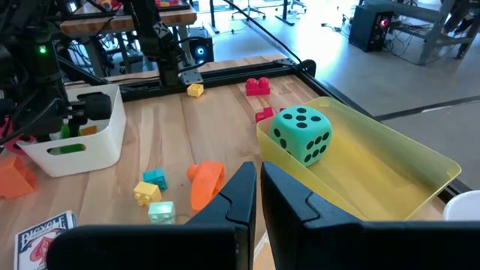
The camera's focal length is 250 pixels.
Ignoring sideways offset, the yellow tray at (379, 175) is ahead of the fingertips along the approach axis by 26.9 centimeters.
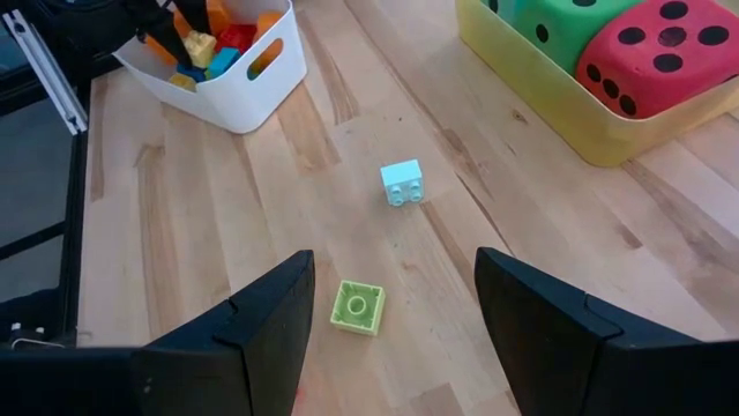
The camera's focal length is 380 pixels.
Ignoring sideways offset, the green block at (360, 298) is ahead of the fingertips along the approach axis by 13.6 centimeters.
